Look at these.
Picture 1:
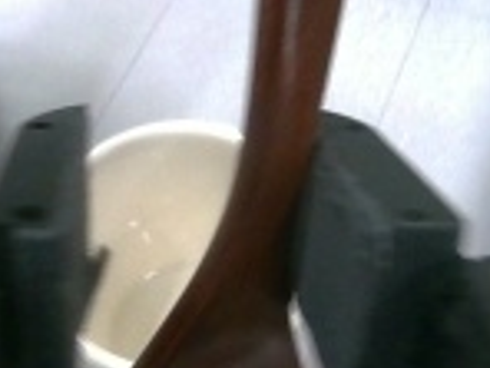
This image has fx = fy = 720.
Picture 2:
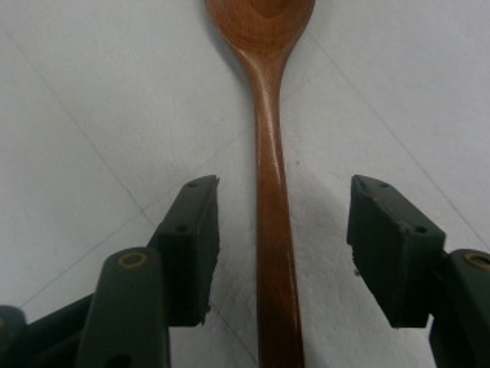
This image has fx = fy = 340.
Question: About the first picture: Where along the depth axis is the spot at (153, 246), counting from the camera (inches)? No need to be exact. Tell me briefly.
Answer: Looks like 8 inches.

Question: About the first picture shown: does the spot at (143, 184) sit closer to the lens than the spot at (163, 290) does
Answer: yes

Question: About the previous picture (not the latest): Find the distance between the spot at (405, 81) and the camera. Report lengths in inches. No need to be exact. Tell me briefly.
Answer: Roughly 10 inches from the viewpoint.

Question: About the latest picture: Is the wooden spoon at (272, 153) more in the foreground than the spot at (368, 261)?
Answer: no

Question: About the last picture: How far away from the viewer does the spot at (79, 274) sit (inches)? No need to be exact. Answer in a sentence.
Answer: It's 5 inches away.

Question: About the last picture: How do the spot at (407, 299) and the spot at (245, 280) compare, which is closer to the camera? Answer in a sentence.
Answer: The spot at (407, 299) is the nearer one.

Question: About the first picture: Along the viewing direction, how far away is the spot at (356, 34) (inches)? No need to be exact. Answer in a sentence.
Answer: Its depth is about 11 inches.

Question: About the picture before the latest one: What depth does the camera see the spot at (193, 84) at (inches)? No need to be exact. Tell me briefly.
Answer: Somewhere near 10 inches.

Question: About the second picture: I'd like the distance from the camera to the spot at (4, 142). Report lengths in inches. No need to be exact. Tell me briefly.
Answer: Roughly 5 inches from the viewpoint.

